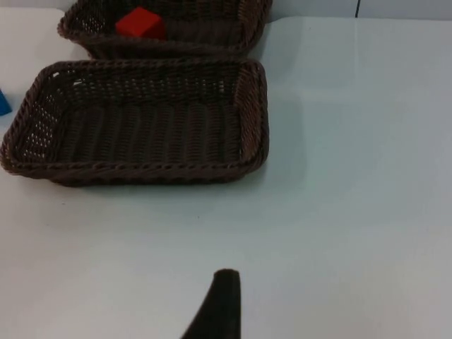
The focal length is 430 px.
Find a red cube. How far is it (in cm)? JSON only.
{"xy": [142, 23], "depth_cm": 61.6}
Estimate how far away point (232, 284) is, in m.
0.105
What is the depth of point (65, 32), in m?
0.608
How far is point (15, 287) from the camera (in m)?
0.438
